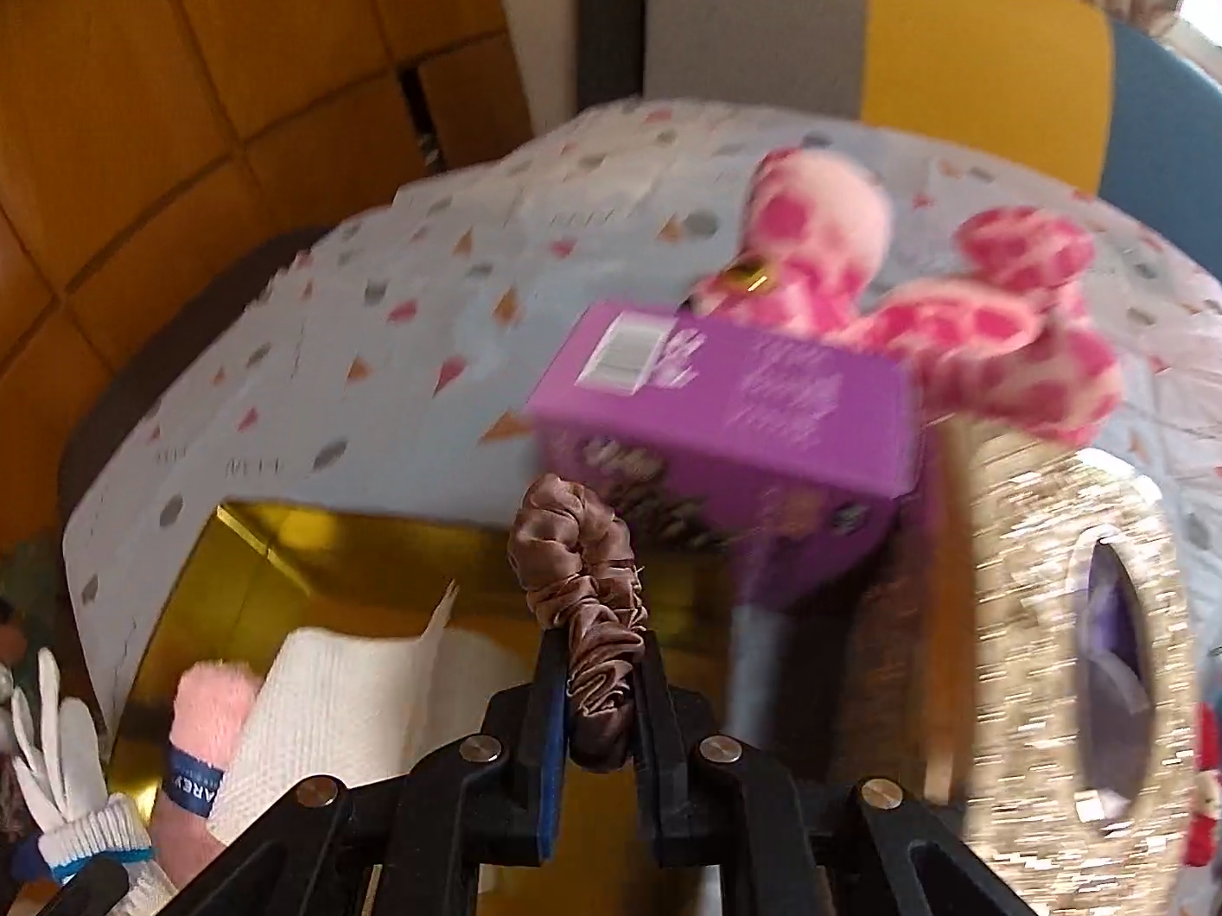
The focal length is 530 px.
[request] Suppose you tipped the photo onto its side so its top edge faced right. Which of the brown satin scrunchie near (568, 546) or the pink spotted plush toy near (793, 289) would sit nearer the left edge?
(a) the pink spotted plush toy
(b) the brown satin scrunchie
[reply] b
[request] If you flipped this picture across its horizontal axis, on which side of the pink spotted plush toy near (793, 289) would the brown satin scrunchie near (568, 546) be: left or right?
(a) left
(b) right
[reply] a
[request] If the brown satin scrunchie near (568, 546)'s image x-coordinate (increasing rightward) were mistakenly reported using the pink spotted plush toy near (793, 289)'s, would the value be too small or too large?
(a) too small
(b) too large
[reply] b
